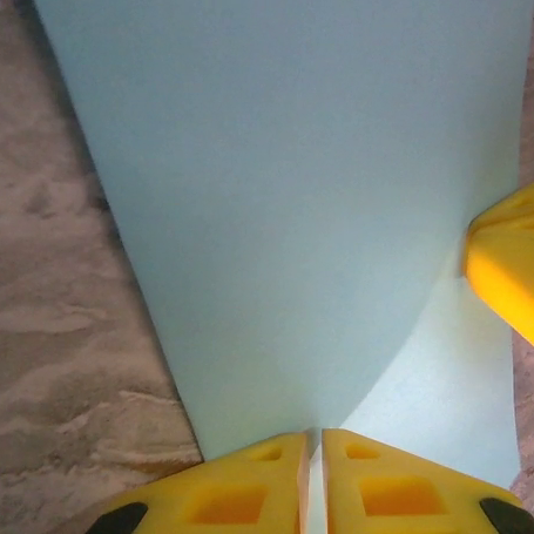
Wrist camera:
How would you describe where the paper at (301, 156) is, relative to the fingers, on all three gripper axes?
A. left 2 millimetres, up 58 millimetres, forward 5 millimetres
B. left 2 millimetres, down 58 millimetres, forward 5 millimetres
A. left 2 millimetres, up 58 millimetres, forward 5 millimetres
